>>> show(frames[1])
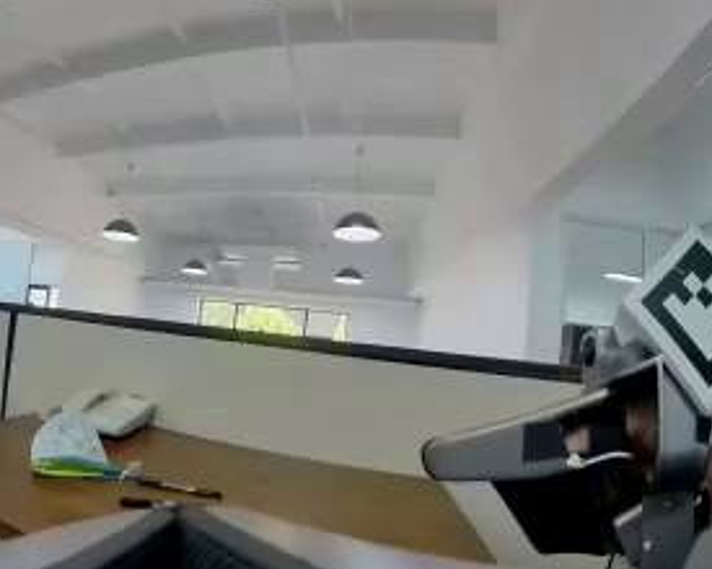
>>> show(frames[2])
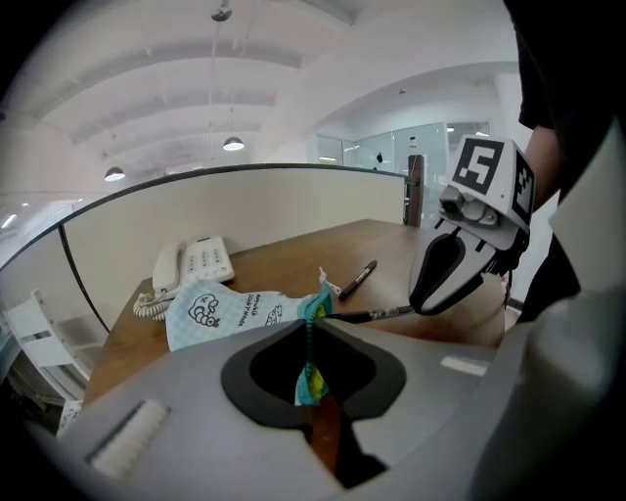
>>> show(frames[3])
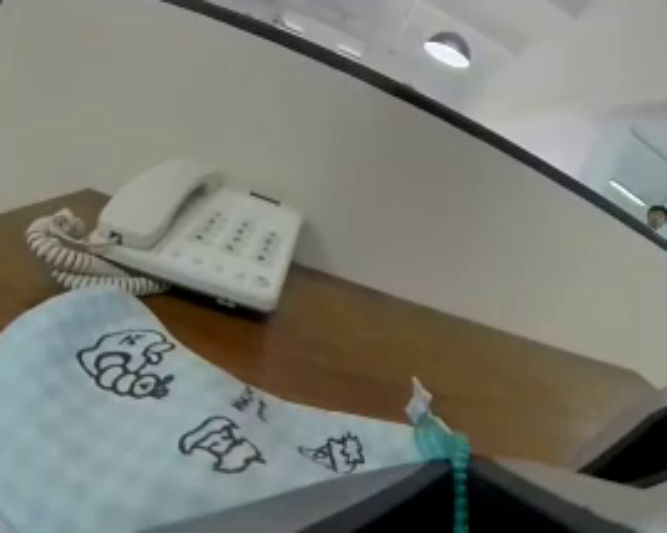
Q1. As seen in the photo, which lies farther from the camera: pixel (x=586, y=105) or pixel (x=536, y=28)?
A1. That would be pixel (x=536, y=28).

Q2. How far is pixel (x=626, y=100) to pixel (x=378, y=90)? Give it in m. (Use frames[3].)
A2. Roughly 3.18 m.

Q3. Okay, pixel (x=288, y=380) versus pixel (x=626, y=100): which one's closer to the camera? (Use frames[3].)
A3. The closer one is pixel (x=288, y=380).

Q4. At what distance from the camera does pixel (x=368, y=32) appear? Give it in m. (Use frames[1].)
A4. Approximately 3.48 m.

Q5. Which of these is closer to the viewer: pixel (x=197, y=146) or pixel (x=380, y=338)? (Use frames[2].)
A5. Closer: pixel (x=380, y=338)

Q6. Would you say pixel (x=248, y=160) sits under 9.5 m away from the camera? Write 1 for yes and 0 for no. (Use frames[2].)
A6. 1

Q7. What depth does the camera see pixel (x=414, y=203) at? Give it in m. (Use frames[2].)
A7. Estimated at 1.40 m.

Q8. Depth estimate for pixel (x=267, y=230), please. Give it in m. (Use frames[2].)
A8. 0.50 m from the camera.

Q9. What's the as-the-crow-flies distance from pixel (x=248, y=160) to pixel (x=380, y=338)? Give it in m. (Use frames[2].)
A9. It comes to 5.55 m.

